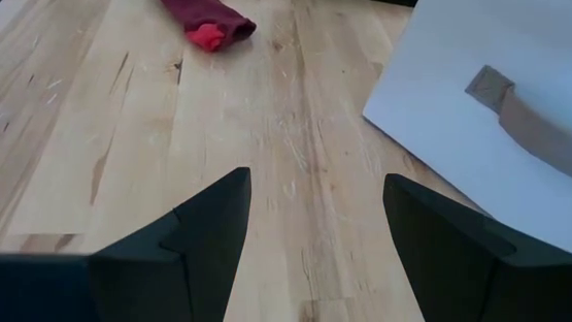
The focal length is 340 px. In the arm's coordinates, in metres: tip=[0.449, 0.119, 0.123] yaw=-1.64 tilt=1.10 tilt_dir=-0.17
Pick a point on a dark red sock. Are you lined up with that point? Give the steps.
Dark red sock: at (216, 27)
Spot straight below the gripper: (263, 308)
Offset right in the image ≈ -0.066 m
Offset up in the image ≈ 0.267 m
Image right, in the arm's axes = (cos(yaw), sin(yaw)) = (cos(-1.64), sin(-1.64)) = (-0.069, -0.998)
Image up, in the arm's axes = (-sin(yaw), cos(yaw)) = (0.998, -0.069)
Move = offset right · image right + offset up · image up = -0.066 · (-0.069, -0.998) + 0.267 · (0.998, -0.069) = (0.271, 0.047) m
Target = tip + move = (0.449, 0.119) + (0.271, 0.047) = (0.720, 0.166) m
Length of the move = √(0.271² + 0.047²) = 0.275 m
Lined up (within 0.02 m)? 0.275 ≥ 0.02, so no
